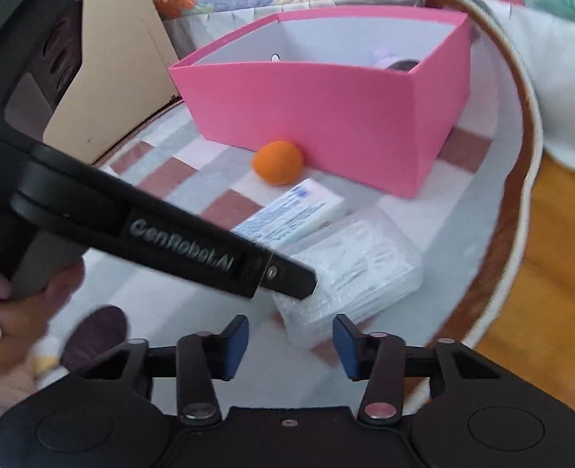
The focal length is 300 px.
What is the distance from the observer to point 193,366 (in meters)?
0.072

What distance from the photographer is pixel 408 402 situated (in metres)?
0.146

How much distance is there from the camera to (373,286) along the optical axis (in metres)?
0.165

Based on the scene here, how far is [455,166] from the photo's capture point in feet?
0.817

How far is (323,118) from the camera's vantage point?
0.222 meters

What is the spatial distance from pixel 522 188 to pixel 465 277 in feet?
0.379

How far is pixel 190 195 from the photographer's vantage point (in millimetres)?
314

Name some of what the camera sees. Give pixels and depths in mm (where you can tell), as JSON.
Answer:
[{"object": "clear box", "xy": [358, 264]}, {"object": "cardboard panel", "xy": [120, 70], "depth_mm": 430}]

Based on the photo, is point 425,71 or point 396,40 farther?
point 396,40

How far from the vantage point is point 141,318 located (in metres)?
0.229

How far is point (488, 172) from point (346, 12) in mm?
261

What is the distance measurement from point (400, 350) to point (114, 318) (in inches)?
9.58

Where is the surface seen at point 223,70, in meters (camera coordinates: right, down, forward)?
(-0.057, -0.147, 0.246)

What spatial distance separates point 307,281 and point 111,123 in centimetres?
50.4

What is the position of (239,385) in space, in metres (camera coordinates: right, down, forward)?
(-0.031, 0.096, 0.178)

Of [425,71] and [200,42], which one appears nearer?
[425,71]

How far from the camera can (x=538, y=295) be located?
16.2 centimetres

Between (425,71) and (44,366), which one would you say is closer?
(425,71)
